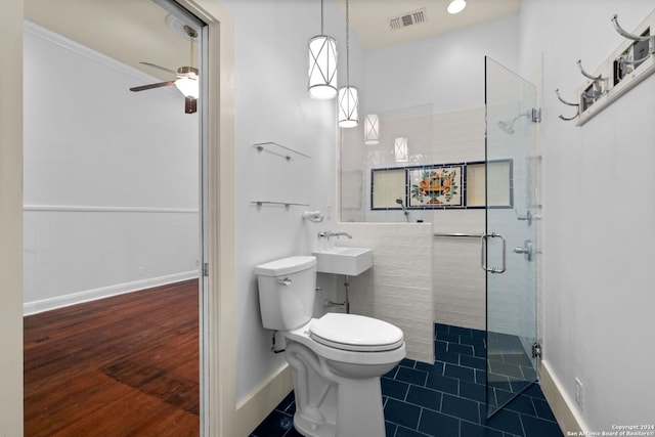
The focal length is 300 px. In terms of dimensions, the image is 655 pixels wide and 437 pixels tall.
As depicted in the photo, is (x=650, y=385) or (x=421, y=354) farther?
(x=421, y=354)

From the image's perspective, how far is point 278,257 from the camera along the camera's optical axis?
1806 mm

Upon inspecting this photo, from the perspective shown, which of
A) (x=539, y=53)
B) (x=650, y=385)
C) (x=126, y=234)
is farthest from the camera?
(x=126, y=234)

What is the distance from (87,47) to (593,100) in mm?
4389

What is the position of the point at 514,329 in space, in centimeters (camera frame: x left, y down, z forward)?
(-119, 70, 190)

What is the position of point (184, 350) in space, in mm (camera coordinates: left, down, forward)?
(1104, 1021, 2316)

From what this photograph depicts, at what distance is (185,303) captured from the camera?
3.45 m

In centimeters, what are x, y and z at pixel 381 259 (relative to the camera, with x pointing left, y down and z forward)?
(-44, 33, 244)

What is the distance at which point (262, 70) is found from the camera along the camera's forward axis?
1.66 metres

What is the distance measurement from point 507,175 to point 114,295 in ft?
13.8

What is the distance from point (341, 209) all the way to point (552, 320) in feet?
5.44

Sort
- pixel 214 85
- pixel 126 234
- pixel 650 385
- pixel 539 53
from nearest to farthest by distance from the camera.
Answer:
pixel 650 385 < pixel 214 85 < pixel 539 53 < pixel 126 234

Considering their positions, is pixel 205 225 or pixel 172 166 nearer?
pixel 205 225

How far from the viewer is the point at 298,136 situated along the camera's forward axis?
6.63 ft

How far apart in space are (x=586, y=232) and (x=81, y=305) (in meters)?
4.28

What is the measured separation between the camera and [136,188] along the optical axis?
391cm

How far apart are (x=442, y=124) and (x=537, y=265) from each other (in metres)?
1.55

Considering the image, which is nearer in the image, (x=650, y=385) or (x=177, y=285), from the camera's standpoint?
(x=650, y=385)

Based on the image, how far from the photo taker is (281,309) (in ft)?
5.08

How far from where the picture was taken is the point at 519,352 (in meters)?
1.92

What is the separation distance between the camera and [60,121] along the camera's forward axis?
123 inches

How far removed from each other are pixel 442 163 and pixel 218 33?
221cm

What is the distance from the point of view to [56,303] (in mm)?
3031
